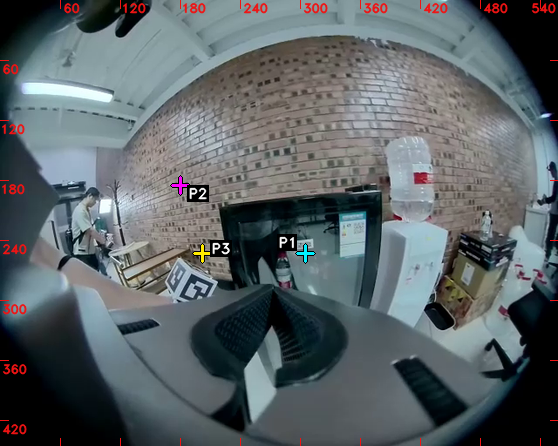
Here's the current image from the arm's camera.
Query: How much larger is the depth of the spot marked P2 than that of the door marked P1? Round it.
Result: Approximately 33 in.
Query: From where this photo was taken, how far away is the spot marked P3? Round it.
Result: Approximately 47 in.
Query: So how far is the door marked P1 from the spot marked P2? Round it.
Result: Approximately 53 in.
